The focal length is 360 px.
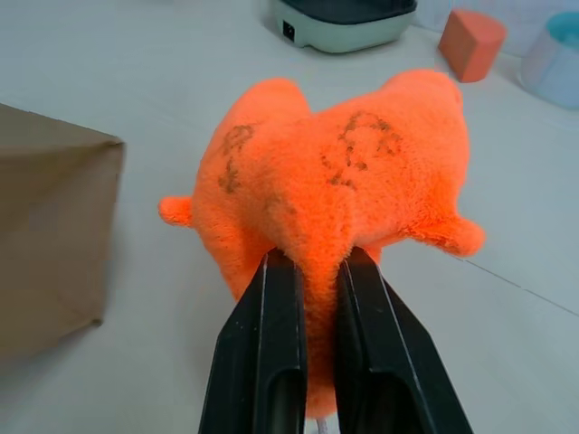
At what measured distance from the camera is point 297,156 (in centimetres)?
8.8

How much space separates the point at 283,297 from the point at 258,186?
0.116 ft

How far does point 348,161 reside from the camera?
0.09 meters

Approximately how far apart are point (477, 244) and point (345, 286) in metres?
0.05

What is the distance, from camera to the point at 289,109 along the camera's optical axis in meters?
0.12

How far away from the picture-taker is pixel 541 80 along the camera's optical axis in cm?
45.8

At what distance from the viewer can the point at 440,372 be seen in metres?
0.06

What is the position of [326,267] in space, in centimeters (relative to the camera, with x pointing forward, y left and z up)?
(7.7, -0.9, -1.1)

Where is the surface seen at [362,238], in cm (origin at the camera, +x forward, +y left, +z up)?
(8.8, -1.9, -0.6)

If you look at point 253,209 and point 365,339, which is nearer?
point 365,339

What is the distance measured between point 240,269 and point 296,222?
0.128ft

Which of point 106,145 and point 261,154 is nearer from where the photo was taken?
point 261,154

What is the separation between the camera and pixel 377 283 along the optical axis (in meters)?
0.07

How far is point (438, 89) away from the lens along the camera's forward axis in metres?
0.12

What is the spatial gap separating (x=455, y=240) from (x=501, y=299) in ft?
0.74

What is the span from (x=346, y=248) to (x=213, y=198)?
1.92 inches

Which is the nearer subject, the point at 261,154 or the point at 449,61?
the point at 261,154

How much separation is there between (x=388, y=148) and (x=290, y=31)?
447 mm

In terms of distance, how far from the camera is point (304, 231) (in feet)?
0.26

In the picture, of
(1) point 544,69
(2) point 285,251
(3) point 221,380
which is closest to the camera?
(3) point 221,380

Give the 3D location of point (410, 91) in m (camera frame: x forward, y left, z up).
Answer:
(0.111, -0.040, 0.039)

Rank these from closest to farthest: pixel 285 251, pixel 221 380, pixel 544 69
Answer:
pixel 221 380, pixel 285 251, pixel 544 69

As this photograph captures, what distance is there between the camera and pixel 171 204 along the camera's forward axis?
0.471ft
